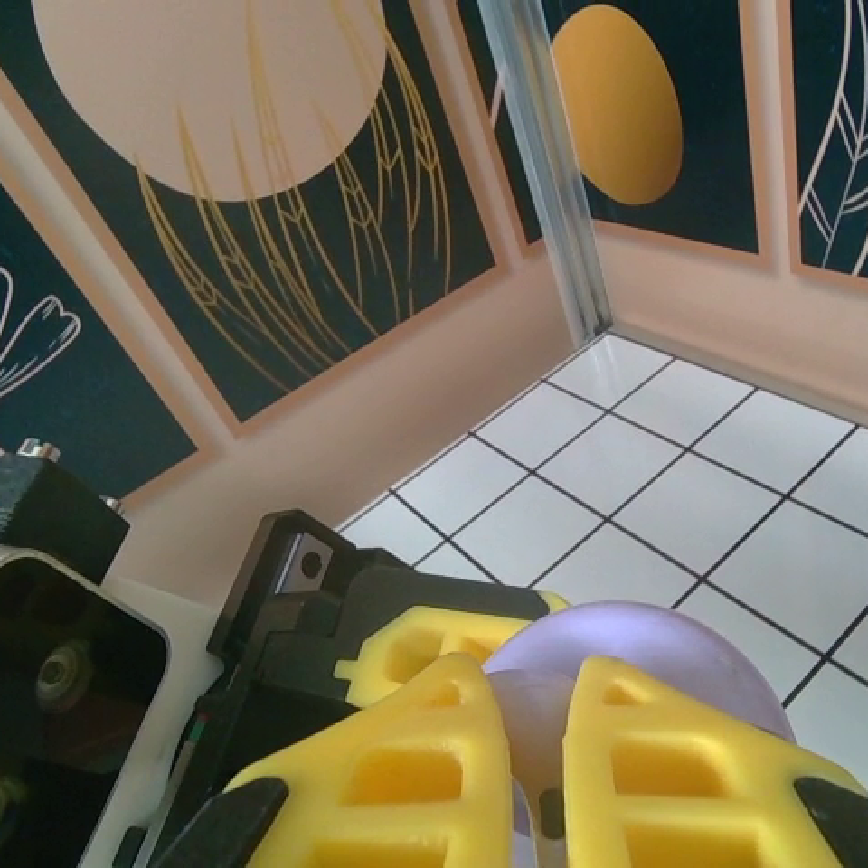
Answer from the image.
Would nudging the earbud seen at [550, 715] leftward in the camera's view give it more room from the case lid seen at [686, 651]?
yes

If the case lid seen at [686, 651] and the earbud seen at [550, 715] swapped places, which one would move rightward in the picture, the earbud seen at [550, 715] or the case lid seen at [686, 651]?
the earbud

